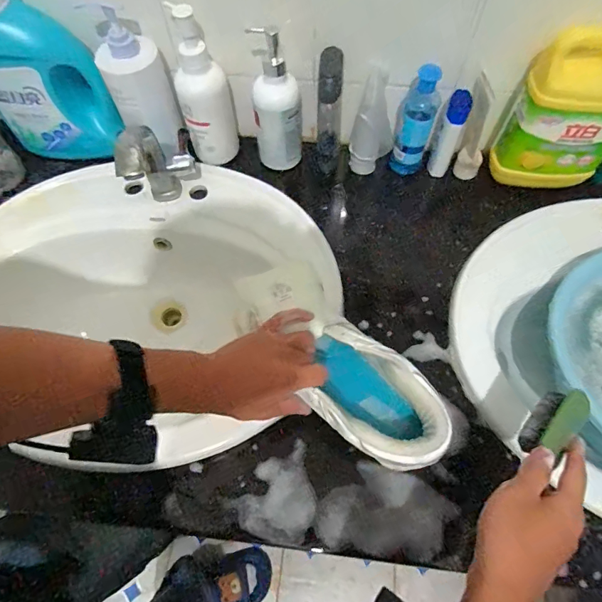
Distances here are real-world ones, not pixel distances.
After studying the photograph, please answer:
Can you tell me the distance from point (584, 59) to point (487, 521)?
1.643 ft

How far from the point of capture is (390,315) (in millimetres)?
567

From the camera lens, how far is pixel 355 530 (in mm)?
456

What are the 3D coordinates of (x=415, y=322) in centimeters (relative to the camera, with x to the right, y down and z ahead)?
(15.2, 2.9, 55.5)

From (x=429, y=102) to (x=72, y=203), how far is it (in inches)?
21.27

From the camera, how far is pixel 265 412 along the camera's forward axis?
41.3cm

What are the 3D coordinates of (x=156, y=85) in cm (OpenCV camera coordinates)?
(-20.3, -30.5, 58.9)

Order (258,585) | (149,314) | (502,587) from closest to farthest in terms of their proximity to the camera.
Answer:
(502,587)
(149,314)
(258,585)

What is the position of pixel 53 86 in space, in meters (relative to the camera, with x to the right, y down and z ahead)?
(-0.347, -0.301, 0.585)

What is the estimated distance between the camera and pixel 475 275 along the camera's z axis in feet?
1.817

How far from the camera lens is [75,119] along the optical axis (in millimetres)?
626

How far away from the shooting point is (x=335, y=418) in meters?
0.417

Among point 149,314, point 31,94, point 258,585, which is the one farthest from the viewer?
point 258,585

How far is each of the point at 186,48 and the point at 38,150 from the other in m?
0.322

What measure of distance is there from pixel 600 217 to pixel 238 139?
56.2cm

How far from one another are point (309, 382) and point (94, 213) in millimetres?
451

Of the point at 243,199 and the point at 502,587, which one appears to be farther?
the point at 243,199

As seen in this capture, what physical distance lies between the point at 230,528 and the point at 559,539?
0.317 metres

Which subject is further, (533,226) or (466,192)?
(466,192)

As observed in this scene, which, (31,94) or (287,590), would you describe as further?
(287,590)

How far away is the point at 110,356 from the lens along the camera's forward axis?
0.335 m

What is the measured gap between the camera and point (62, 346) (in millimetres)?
312

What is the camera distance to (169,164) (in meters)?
0.596
